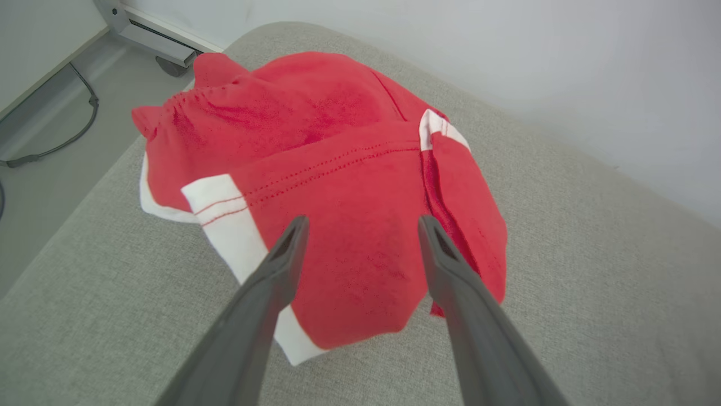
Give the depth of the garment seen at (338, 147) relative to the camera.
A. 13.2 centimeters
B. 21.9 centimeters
A
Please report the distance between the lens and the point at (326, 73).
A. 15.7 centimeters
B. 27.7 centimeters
A
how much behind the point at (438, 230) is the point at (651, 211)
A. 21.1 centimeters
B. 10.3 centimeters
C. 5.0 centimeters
A
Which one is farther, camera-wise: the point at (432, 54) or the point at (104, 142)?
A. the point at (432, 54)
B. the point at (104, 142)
B
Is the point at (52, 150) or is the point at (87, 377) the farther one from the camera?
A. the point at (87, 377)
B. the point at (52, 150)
B
